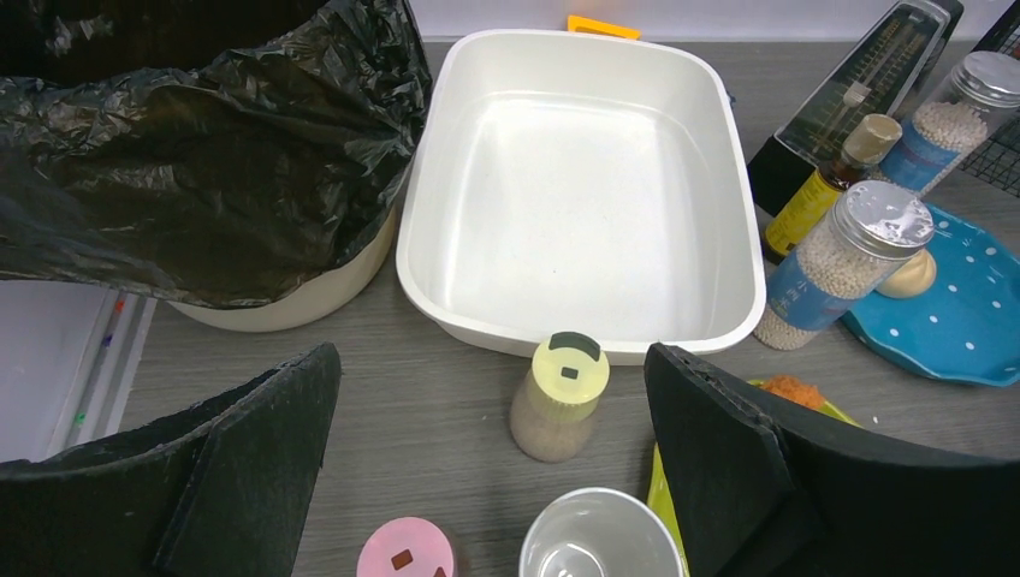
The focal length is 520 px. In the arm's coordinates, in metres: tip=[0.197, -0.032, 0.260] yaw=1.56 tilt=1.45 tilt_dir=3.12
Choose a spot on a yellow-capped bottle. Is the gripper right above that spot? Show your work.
Yellow-capped bottle: pixel (876, 132)
Spot straight below the gripper: (484, 513)
Gap right in the image ≈ 0.274 m
Gap up in the image ≈ 0.229 m
Image right, in the arm's axes = (cos(yaw), sin(yaw)) = (cos(1.56), sin(1.56)) = (0.011, 1.000)
Image up, in the arm's axes = (-sin(yaw), cos(yaw)) = (-1.000, 0.011)
Move = gap right × image right + gap up × image up = 0.274 × (0.011, 1.000) + 0.229 × (-1.000, 0.011) = (-0.226, 0.277) m
Target = tip + move = (0.197, -0.032) + (-0.226, 0.277) = (-0.029, 0.245) m
Distance to move = √((-0.226)² + 0.277²) = 0.357 m
Lined up (within 0.02 m)? 0.357 ≥ 0.02, so no
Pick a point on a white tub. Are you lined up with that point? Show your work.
White tub: pixel (579, 228)
Spot straight below the gripper: (484, 513)
Gap right in the image ≈ 0.084 m
Gap up in the image ≈ 0.253 m
Image right, in the arm's axes = (cos(yaw), sin(yaw)) = (cos(1.56), sin(1.56)) = (0.011, 1.000)
Image up, in the arm's axes = (-sin(yaw), cos(yaw)) = (-1.000, 0.011)
Move = gap right × image right + gap up × image up = 0.084 × (0.011, 1.000) + 0.253 × (-1.000, 0.011) = (-0.252, 0.087) m
Target = tip + move = (0.197, -0.032) + (-0.252, 0.087) = (-0.055, 0.055) m
Distance to move = √((-0.252)² + 0.087²) = 0.267 m
Lined up (within 0.02 m)? 0.267 ≥ 0.02, so no
